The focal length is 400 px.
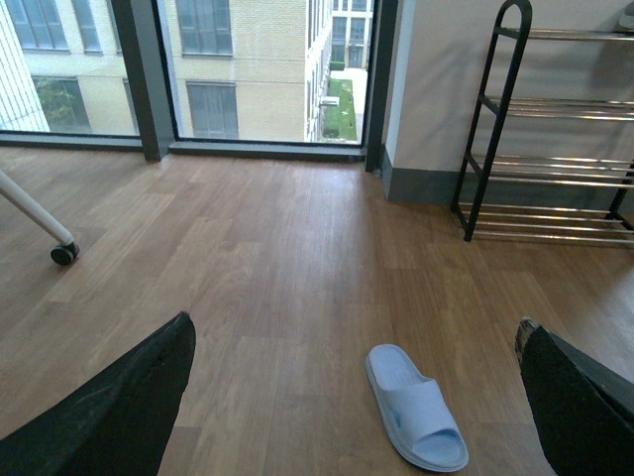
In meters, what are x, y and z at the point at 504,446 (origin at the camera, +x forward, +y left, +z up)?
(0.582, -0.281, -0.301)

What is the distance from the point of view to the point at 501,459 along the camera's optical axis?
566mm

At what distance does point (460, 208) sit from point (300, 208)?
0.487 meters

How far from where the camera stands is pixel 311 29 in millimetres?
1502

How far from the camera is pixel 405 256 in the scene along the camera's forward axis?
1.008 m

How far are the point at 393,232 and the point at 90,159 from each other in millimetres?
1248

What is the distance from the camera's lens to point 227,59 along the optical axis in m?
1.574

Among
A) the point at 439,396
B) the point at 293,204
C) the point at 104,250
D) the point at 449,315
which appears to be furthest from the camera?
the point at 293,204

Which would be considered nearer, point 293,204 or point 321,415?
point 321,415

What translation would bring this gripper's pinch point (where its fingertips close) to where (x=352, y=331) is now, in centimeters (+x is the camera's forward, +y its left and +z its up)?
(67.4, -6.2, -15.0)

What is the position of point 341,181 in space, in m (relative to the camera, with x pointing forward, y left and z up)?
(1.419, -0.091, 0.222)

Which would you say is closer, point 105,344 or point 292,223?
point 105,344

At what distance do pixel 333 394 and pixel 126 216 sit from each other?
33.21 inches

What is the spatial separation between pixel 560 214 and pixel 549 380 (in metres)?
1.363

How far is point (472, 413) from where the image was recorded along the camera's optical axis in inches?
24.81

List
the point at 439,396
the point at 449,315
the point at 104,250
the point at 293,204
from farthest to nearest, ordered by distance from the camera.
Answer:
the point at 293,204
the point at 104,250
the point at 449,315
the point at 439,396

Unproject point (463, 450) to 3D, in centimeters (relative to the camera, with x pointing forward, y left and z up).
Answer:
(55.0, -20.6, -29.0)

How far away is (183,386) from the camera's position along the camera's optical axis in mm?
94

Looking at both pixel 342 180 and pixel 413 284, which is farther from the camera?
pixel 342 180

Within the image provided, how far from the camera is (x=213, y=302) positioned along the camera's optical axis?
838 mm

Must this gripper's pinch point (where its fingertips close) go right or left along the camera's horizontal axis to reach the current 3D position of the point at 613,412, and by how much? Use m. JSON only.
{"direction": "right", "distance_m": 0.043}

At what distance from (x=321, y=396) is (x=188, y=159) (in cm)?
122.8

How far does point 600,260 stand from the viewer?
39.04 inches

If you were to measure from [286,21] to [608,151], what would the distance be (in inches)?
46.00

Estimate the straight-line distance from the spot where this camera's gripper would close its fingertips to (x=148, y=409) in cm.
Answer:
5.0

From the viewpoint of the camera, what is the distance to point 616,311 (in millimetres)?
826

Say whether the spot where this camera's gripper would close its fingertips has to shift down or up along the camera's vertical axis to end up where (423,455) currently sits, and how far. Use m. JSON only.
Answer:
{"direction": "down", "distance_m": 0.272}
